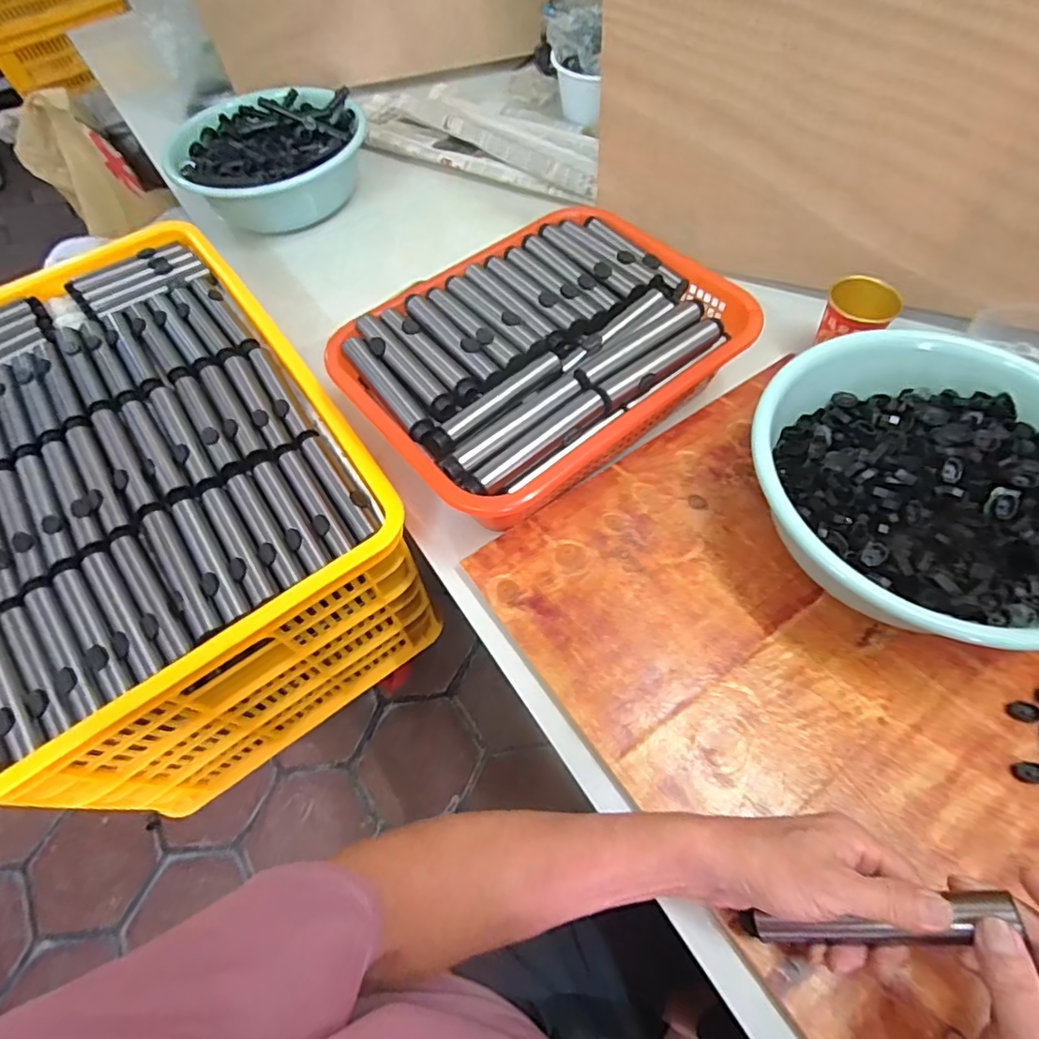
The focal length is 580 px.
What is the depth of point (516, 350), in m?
0.566
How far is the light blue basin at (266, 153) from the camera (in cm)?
90.4
